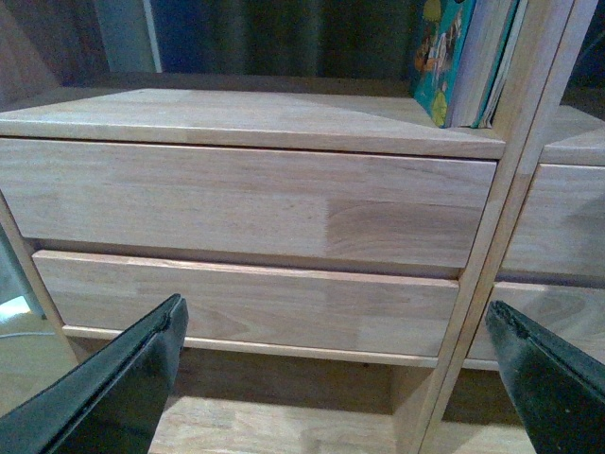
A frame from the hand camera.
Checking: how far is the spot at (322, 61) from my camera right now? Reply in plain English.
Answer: Relative to the camera, the spot at (322, 61) sits at a depth of 70.4 centimetres.
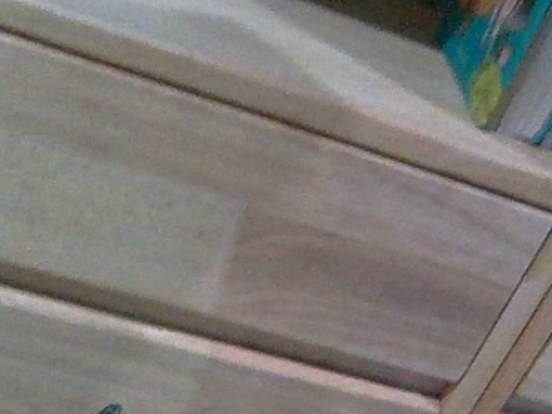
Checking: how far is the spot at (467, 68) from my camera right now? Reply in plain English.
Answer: Relative to the camera, the spot at (467, 68) sits at a depth of 46.2 centimetres.
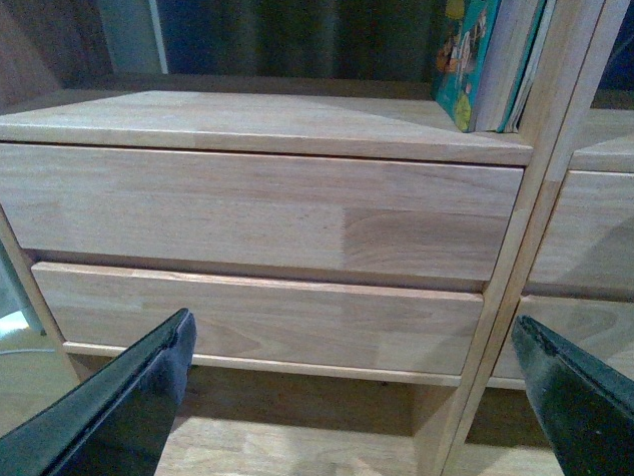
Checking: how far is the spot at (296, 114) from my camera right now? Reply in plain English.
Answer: Relative to the camera, the spot at (296, 114) sits at a depth of 44.2 centimetres.
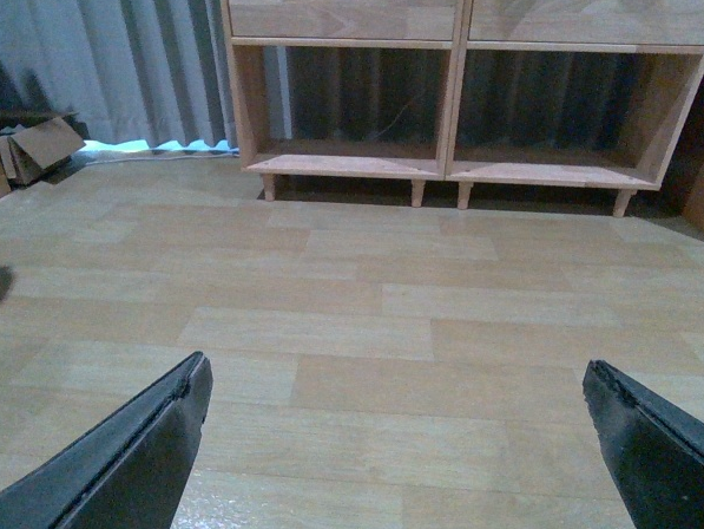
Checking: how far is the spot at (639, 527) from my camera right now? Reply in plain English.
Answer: Relative to the camera, the spot at (639, 527) sits at a depth of 8.4 centimetres.
